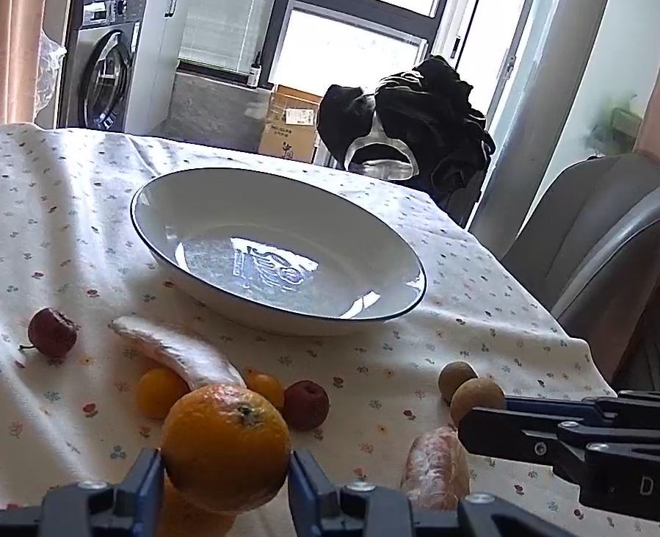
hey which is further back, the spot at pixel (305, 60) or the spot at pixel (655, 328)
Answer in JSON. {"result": "spot at pixel (305, 60)"}
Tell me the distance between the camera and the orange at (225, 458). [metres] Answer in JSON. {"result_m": 0.13}
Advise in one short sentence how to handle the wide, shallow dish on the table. Grip it gently by the rim and keep it level so that it doesn't slip or chip.
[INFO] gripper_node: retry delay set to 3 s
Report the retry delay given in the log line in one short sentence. The retry delay is 3 s.
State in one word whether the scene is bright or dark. Bright
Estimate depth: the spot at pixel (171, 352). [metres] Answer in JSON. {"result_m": 0.24}
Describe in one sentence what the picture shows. A gripper holds an orange over a table with a floral cloth, where a white dish with a dark rim sits among small fruits and peeled citrus segments, with a window and a washing machine in the background.
